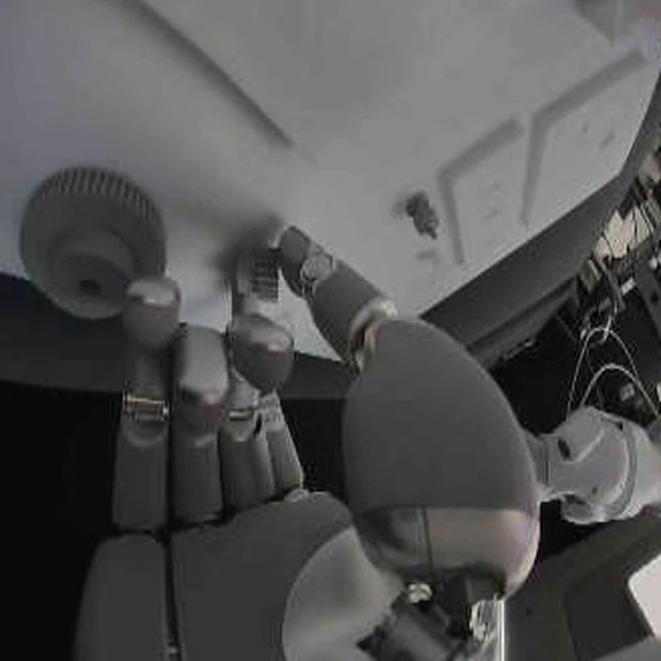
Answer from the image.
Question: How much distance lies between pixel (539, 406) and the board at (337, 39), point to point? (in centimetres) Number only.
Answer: 268.1

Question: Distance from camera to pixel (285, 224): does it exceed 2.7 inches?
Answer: Yes.

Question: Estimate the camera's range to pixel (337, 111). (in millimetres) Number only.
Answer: 77

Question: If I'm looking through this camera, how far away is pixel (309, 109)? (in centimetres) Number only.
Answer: 7.3

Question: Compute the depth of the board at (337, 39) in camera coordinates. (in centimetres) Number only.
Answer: 5.9

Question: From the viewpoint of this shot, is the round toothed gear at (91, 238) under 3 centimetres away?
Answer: No.

